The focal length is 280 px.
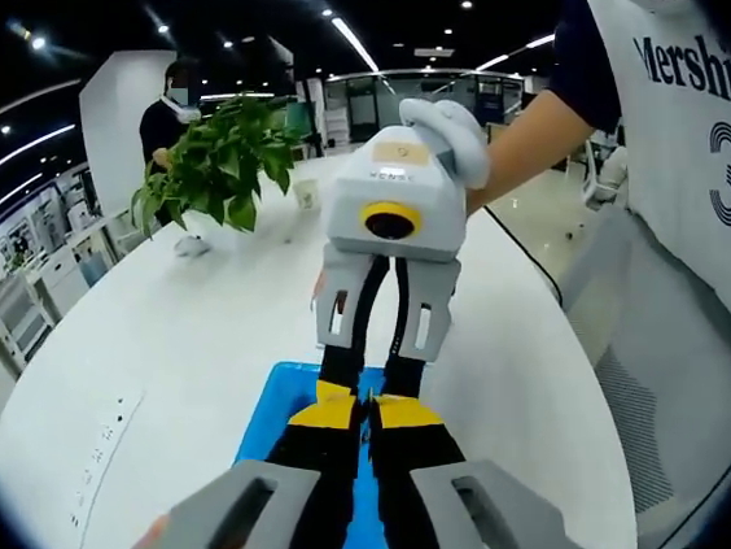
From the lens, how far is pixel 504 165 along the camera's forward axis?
0.209m

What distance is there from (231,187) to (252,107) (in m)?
0.187

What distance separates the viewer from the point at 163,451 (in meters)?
0.193

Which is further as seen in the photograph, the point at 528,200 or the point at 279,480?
the point at 528,200

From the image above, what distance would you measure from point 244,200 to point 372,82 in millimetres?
5969

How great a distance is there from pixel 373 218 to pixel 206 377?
311 millimetres

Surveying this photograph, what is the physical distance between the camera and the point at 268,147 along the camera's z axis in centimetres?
46.7

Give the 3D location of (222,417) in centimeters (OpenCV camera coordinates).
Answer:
(-15.8, 15.9, 24.2)

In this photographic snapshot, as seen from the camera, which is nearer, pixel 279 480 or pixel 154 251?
pixel 279 480

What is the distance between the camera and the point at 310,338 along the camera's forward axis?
34.0cm

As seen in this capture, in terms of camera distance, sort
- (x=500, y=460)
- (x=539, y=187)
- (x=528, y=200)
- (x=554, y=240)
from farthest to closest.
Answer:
(x=539, y=187), (x=528, y=200), (x=554, y=240), (x=500, y=460)

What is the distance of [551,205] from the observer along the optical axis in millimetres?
2605

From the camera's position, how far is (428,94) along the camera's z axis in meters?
4.849

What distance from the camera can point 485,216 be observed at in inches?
23.34

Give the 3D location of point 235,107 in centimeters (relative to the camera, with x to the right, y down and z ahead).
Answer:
(-27.2, -35.1, 44.5)

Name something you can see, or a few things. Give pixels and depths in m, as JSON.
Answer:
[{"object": "green potted plant", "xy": [222, 156], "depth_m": 0.401}, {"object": "container", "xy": [274, 415], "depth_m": 0.217}]

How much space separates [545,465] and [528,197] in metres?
3.466

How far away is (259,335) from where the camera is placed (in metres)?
0.351
